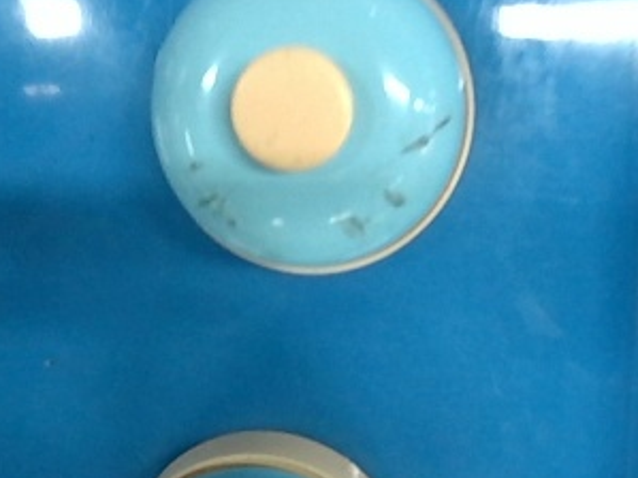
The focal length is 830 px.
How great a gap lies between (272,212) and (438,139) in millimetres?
31

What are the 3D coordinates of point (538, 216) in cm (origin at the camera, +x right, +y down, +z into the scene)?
(4.6, -0.5, 17.4)

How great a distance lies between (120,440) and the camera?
0.625 feet

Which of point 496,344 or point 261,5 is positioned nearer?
point 261,5

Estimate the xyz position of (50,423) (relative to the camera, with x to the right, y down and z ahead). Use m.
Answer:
(-0.062, 0.043, 0.192)

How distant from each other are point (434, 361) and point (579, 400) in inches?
1.29

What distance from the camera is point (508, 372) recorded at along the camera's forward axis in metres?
0.18

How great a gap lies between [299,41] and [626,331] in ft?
0.31

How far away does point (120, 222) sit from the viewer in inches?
7.21

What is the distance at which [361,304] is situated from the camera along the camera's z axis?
0.593 feet

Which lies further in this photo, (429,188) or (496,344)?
(496,344)

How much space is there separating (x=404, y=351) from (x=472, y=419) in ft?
0.07

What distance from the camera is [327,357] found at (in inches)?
7.21

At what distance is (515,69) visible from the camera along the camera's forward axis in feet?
0.56

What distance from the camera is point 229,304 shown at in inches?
7.23

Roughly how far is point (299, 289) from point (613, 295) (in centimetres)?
6.7

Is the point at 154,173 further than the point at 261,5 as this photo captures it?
Yes

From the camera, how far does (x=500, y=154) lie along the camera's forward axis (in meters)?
0.17

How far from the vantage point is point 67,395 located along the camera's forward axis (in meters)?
0.19

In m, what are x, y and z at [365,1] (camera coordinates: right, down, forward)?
(0.008, -0.041, 0.143)
